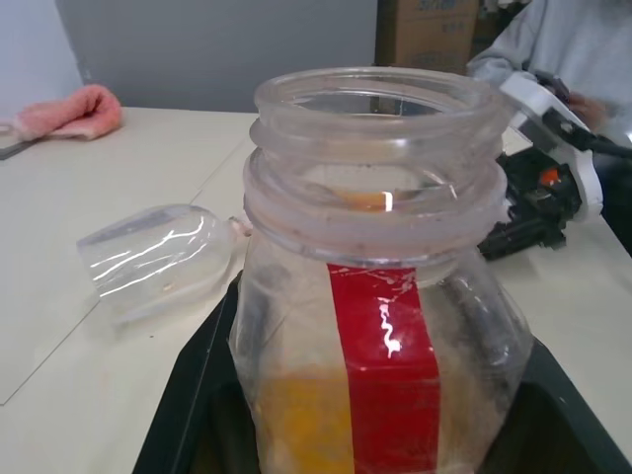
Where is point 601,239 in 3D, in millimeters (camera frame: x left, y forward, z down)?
(-235, 316, -1)

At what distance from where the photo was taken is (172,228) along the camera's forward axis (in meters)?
0.249

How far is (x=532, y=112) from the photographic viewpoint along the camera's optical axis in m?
0.210

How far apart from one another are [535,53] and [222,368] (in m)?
1.086

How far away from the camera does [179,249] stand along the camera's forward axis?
0.247m

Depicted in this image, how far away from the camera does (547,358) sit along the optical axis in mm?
66

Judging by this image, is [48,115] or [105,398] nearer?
[105,398]

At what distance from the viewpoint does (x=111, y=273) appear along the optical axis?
0.755 feet

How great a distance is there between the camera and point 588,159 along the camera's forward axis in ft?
0.695

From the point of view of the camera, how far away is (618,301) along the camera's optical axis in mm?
258

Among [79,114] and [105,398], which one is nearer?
[105,398]

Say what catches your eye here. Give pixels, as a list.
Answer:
- red label strip [380, 345]

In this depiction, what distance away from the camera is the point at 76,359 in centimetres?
24.1

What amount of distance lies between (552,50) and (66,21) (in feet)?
3.305

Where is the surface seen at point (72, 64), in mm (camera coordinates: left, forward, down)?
(451, 709, -328)

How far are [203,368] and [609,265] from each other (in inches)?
12.90

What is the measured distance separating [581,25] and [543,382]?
3.597 ft

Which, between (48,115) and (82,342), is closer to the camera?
(82,342)
